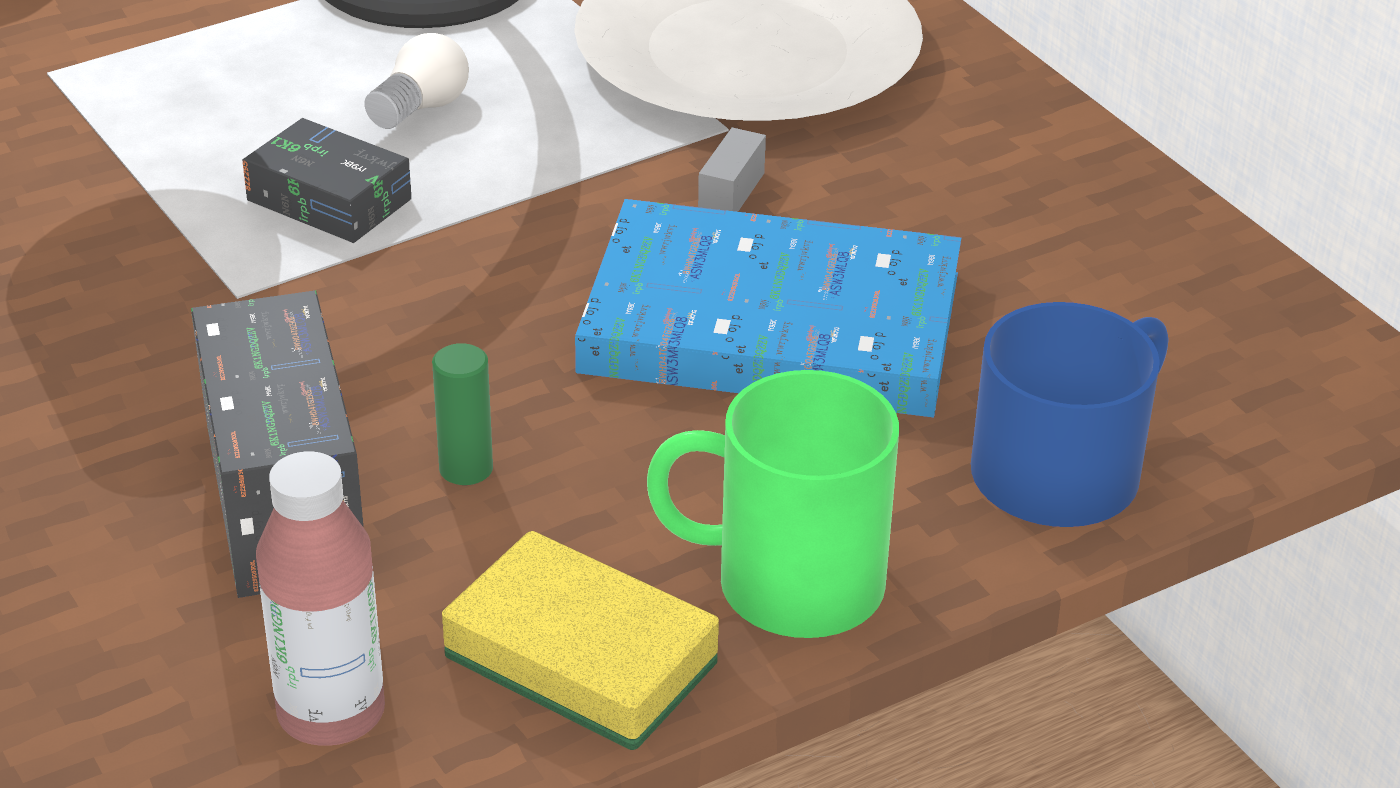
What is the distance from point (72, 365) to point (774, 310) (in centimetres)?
37.8

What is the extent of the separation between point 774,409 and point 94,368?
15.27 inches

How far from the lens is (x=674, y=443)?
114.0cm

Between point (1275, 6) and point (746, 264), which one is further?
point (1275, 6)

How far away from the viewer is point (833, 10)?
5.264 feet

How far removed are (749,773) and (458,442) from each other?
75.6cm

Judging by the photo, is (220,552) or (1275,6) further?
(1275,6)

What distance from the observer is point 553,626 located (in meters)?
1.12

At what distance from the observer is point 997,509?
1.23 m

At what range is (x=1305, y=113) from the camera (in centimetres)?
163.4

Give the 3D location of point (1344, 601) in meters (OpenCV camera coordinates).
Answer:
(0.464, 0.149, 1.760)

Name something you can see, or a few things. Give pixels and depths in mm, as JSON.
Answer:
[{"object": "sponge", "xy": [581, 639], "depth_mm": 1111}, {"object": "box", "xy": [268, 409], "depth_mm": 1158}]

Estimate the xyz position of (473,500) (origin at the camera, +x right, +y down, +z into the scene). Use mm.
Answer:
(-114, 54, 1230)

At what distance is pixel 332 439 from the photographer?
1.14 metres

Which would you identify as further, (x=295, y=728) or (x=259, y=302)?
(x=259, y=302)

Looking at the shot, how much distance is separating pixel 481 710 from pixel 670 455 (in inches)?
5.78

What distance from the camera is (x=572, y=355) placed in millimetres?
1324

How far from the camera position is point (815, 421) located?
1.17 m
